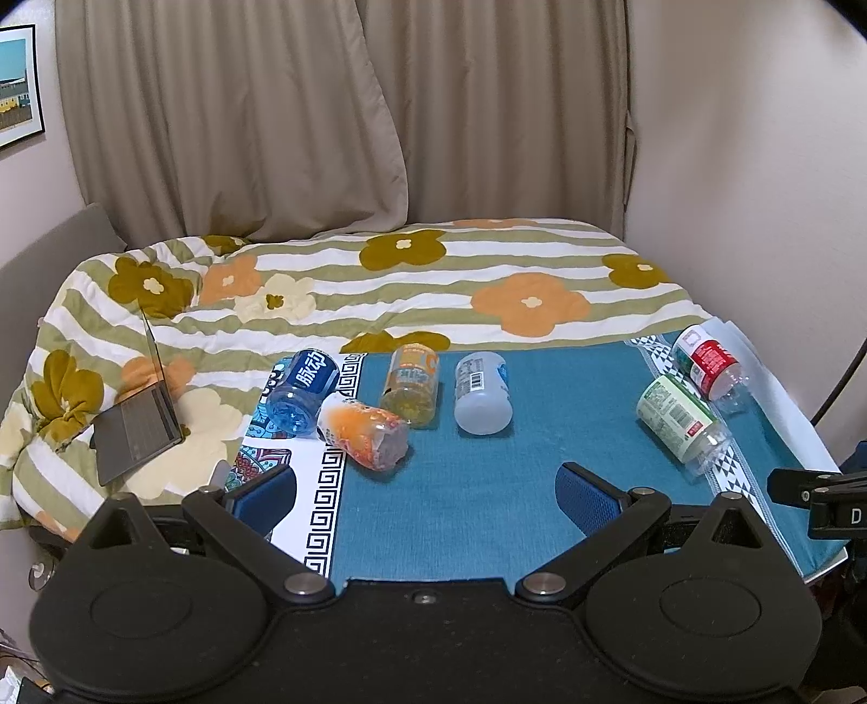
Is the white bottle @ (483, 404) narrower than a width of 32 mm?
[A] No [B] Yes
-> [A] No
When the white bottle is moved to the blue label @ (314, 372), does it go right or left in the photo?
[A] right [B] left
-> [B] left
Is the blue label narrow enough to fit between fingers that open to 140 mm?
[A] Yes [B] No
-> [A] Yes
